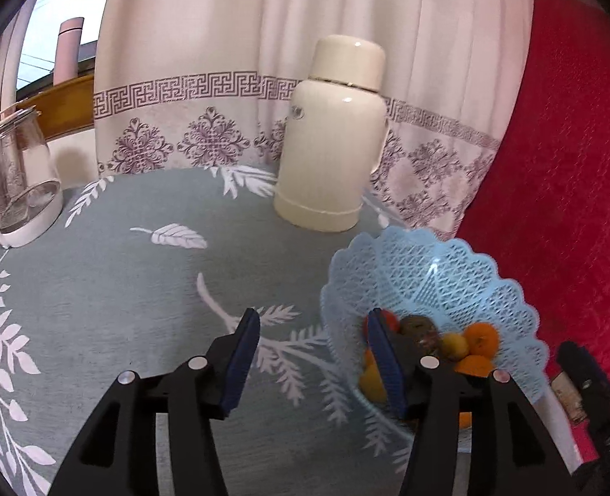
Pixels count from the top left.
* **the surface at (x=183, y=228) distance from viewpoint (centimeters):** 27.7
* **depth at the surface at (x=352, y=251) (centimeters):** 21.0
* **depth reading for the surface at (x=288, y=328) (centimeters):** 19.8
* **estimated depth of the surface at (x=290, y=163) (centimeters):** 29.9
